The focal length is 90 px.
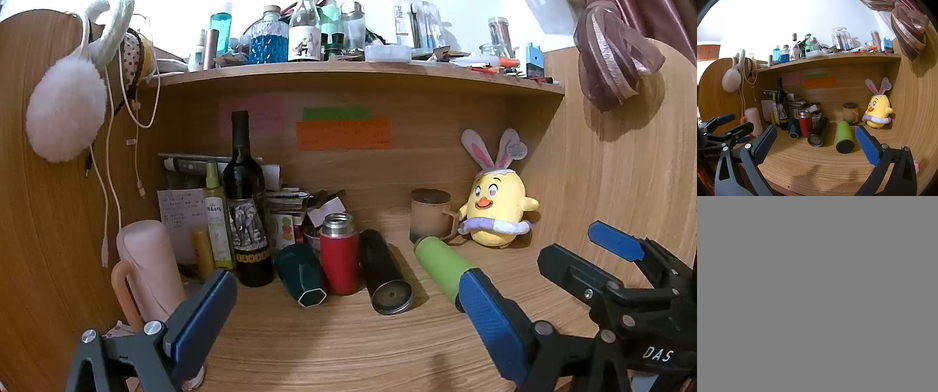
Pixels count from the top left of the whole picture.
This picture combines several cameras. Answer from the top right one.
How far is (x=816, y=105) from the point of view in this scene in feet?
1.832

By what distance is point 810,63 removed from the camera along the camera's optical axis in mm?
396

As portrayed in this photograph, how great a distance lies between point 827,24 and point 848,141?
702 millimetres

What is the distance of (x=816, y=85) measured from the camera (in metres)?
0.594

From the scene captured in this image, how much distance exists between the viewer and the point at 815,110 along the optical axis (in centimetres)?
54.9

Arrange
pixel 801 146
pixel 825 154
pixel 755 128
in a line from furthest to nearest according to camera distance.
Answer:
pixel 755 128, pixel 801 146, pixel 825 154

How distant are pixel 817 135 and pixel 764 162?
0.775ft

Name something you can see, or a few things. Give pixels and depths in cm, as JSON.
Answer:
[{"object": "black flask", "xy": [820, 134], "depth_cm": 35.5}, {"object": "red flask", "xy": [805, 123], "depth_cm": 40.8}, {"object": "desk", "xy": [817, 168], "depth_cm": 23.3}, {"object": "green cup", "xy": [844, 137], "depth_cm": 29.6}]

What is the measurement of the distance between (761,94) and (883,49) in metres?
0.755

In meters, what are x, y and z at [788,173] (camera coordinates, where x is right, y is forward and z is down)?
(-0.084, 0.208, 0.226)

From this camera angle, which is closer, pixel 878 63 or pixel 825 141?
pixel 825 141

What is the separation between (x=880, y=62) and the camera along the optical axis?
369 millimetres

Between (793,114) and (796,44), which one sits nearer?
(796,44)

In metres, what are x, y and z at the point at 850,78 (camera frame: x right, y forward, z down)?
(0.209, 0.523, -0.130)

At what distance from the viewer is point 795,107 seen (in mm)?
537

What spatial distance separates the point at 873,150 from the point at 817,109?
0.499 m

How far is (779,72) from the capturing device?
0.558 meters

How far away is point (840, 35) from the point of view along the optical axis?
433mm
